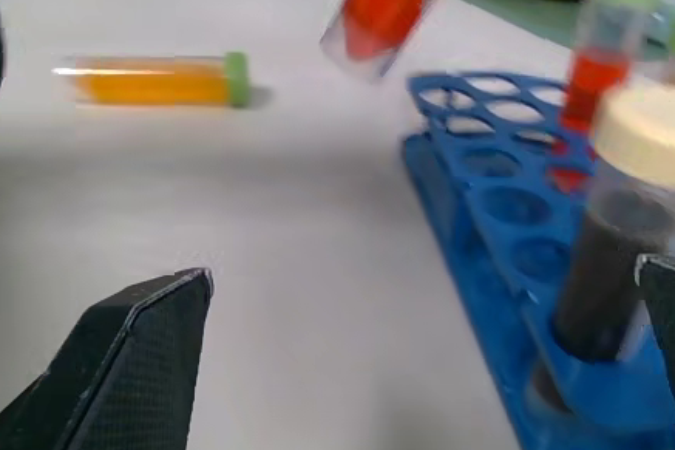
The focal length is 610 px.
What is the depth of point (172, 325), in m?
0.083
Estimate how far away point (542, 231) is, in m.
0.220
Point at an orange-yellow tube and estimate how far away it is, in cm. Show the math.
Pixel: (153, 82)
Opposite edges: (70, 79), (249, 79)
Span in pixels = 249 - 70 = 179 px
Actual span ~ 11.2 cm
Distance from the camera = focal length * actual span / span in pixels = 610 * 11.2 / 179 = 38.2 cm
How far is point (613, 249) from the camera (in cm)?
15.1
